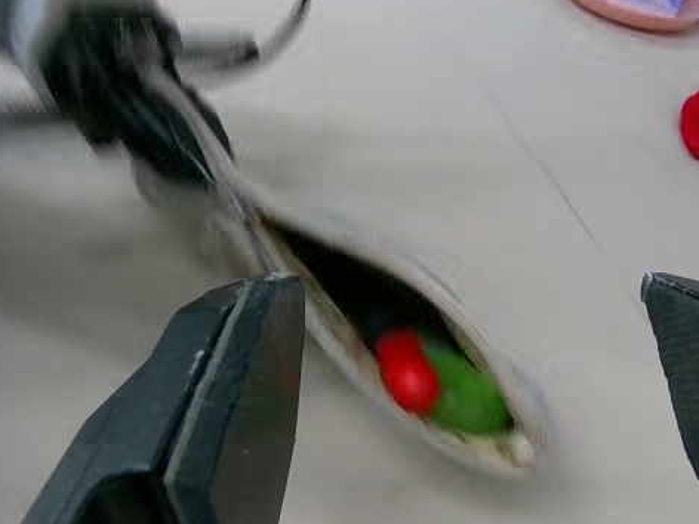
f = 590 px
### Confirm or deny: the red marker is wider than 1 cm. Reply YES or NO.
YES

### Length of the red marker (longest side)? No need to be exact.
about 4 cm

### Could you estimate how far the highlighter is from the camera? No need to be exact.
about 24 cm

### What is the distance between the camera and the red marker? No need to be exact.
about 24 cm

